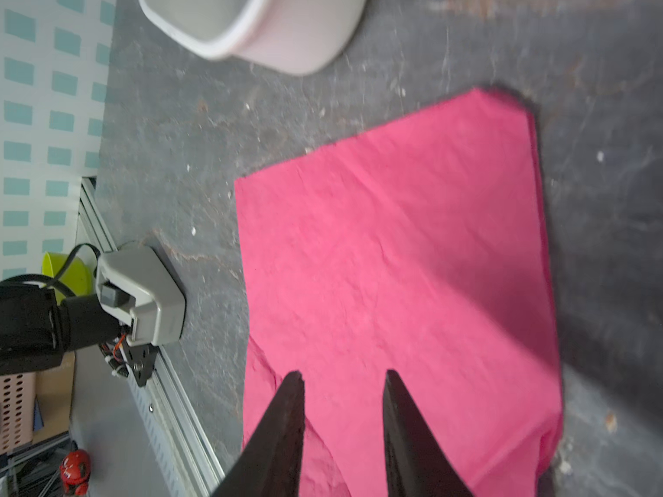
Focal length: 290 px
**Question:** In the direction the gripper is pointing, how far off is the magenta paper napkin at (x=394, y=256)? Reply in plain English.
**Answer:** 6.5 cm or so.

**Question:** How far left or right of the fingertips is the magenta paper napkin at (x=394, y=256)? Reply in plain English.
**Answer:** Looks like 2.8 cm to the right.

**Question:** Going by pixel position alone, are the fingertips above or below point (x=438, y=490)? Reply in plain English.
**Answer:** The fingertips appear above point (x=438, y=490) in the camera image.

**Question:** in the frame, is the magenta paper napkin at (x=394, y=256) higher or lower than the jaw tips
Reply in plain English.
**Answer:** The magenta paper napkin at (x=394, y=256) is higher in the frame.

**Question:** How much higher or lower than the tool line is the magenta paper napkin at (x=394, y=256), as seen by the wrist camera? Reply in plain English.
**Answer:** You need 0.8 cm up.

